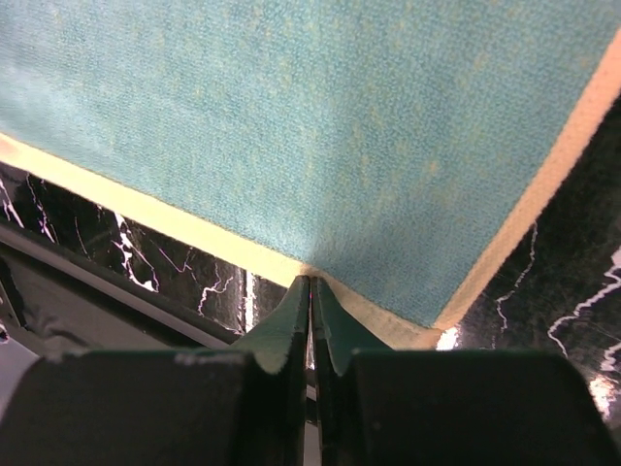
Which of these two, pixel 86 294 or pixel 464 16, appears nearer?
pixel 464 16

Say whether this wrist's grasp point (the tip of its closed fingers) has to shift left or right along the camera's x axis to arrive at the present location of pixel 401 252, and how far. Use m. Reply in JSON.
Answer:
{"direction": "right", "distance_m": 0.031}

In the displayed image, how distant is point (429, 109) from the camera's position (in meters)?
0.107

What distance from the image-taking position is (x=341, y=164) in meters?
0.126

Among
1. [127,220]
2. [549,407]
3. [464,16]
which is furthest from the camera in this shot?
[127,220]

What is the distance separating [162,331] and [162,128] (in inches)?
5.57

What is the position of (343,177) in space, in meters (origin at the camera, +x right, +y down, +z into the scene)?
(0.010, -0.020, 0.127)

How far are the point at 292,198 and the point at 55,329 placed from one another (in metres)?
0.288

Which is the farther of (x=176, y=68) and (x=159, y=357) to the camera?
(x=176, y=68)

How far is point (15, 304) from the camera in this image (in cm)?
32.5

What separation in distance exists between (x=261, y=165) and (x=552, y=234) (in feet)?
0.318

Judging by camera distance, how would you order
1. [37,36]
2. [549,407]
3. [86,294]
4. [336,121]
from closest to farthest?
[549,407]
[336,121]
[37,36]
[86,294]

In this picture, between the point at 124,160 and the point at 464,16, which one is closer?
the point at 464,16

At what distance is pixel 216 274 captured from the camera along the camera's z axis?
0.615 feet

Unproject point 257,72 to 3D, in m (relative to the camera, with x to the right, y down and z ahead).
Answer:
(-0.019, -0.055, 0.127)

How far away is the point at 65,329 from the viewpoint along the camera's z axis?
12.08 inches

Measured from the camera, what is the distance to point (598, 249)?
0.343 feet

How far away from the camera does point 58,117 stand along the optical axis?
17.9 centimetres

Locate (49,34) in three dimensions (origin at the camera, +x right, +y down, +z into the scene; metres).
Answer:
(-0.115, -0.088, 0.163)

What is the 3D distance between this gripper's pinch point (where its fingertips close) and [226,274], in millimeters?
54

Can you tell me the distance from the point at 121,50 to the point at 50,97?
55mm

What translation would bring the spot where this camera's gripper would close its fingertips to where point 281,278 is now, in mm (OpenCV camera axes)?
(-12, -3, 7)

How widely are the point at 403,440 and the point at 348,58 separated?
0.345ft

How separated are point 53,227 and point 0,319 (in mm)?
188

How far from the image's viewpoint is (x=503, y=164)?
104 millimetres

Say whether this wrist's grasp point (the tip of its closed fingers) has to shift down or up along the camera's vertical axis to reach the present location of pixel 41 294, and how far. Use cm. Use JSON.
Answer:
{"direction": "down", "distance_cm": 2.7}

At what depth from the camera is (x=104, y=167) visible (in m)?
0.181
